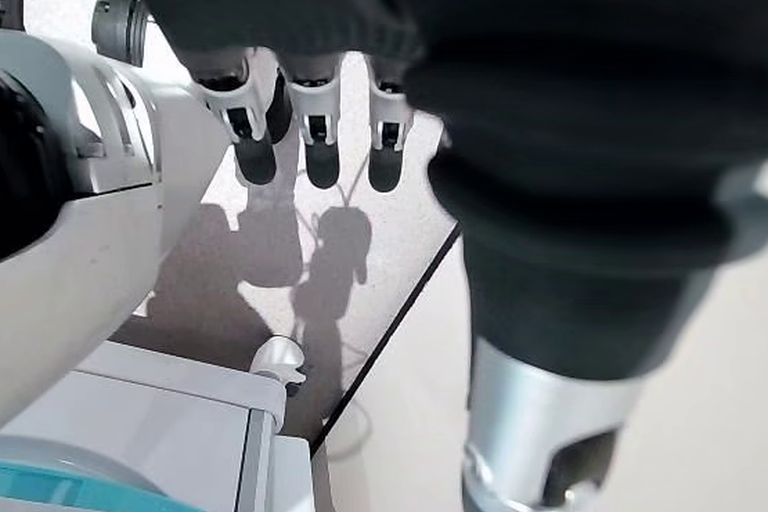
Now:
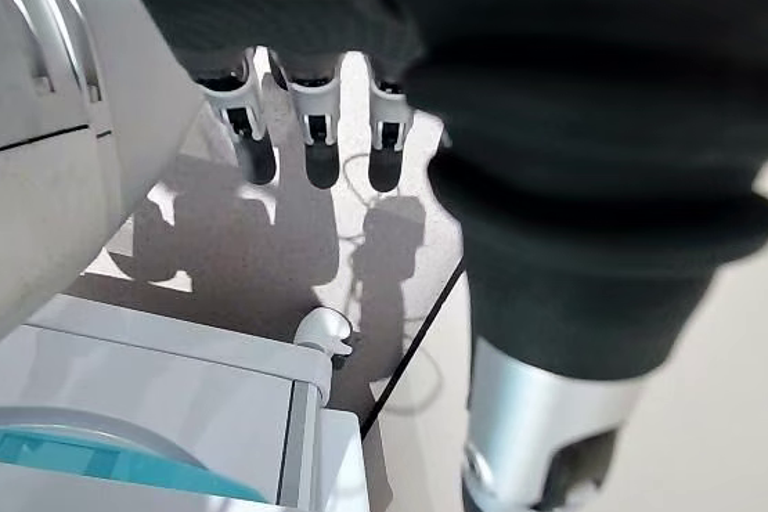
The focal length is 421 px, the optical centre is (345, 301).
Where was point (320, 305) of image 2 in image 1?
[276, 333]
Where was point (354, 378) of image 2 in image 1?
[307, 406]
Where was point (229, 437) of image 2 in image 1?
[187, 465]
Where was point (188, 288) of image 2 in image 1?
[144, 312]
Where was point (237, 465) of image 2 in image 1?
[195, 492]
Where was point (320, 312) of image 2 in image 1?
[275, 340]
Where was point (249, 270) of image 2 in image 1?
[209, 299]
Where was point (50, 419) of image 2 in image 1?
[10, 448]
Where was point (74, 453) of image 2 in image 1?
[35, 481]
